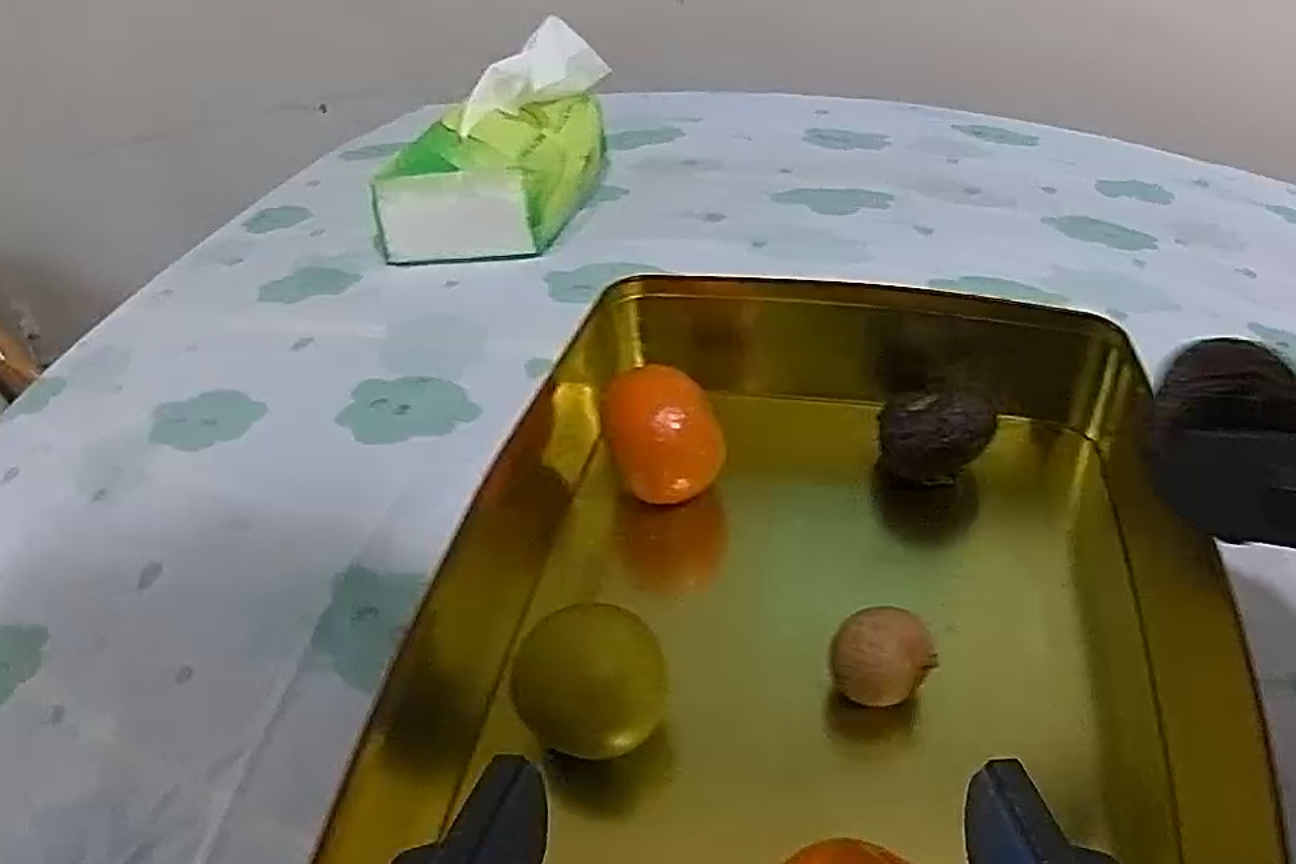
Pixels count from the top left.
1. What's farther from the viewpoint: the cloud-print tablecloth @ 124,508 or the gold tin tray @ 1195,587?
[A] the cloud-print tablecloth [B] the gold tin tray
[A] the cloud-print tablecloth
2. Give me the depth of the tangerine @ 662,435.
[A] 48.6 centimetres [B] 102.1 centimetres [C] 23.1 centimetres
[C] 23.1 centimetres
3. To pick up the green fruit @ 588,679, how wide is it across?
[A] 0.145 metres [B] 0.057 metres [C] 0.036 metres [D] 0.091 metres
[C] 0.036 metres
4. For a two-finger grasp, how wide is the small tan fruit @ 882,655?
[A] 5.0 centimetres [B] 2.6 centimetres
[B] 2.6 centimetres
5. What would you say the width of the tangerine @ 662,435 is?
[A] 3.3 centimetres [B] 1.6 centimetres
[A] 3.3 centimetres
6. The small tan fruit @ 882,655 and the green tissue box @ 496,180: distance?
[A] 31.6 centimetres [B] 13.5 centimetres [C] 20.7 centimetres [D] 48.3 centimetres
[A] 31.6 centimetres
